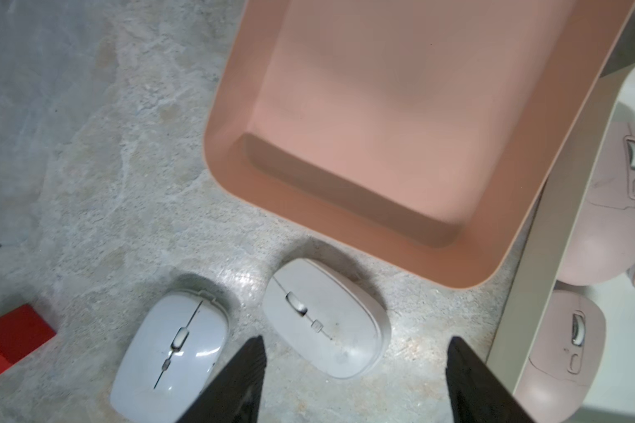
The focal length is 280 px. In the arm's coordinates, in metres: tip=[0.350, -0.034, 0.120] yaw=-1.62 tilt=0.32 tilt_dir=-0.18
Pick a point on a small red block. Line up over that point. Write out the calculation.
Small red block: at (32, 331)
Going straight down, the gripper lands at: (348, 237)
Gap right in the picture ≈ -0.223 m
Gap up in the picture ≈ -0.058 m
Picture right, in the arm's axes = (cos(yaw), sin(yaw)) = (cos(-1.62), sin(-1.62)) = (-0.049, -0.999)
Picture up, in the arm's axes = (-sin(yaw), cos(yaw)) = (0.999, -0.049)
Move = gap right × picture right + gap up × picture up = -0.223 × (-0.049, -0.999) + (-0.058) × (0.999, -0.049) = (-0.047, 0.226) m
Target = tip + move = (0.350, -0.034) + (-0.047, 0.226) = (0.303, 0.192) m
Length of the move = √((-0.047)² + 0.226²) = 0.231 m
Lined up to begin with (within 0.02 m)? 0.231 ≥ 0.02, so no
